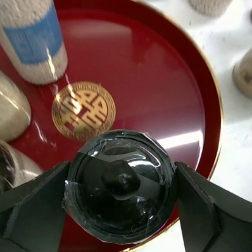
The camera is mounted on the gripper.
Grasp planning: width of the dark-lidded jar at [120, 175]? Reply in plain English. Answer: About 6.0 centimetres, judging by the image.
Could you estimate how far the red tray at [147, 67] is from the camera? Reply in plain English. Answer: I'd estimate 29.9 centimetres.
